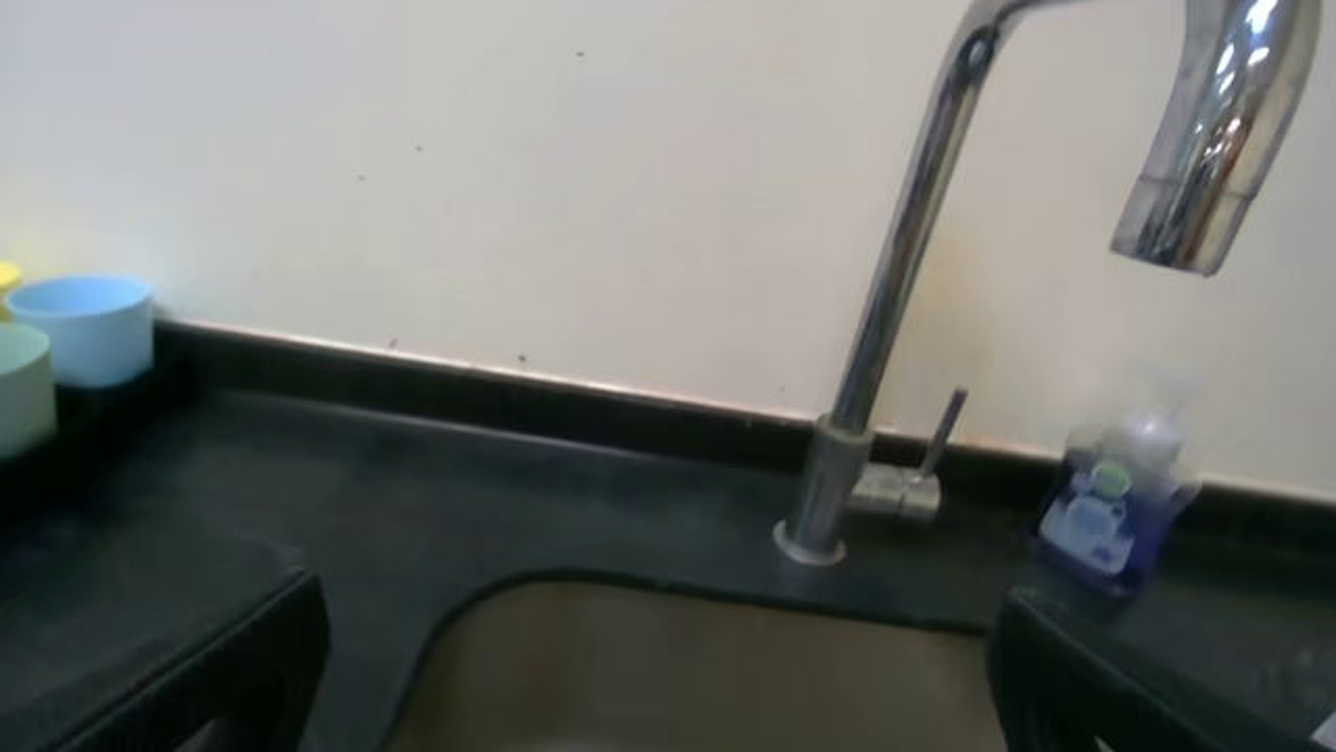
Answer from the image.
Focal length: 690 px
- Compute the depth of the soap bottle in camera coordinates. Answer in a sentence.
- That's 46.6 cm.
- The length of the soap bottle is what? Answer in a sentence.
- That's around 14.0 cm.
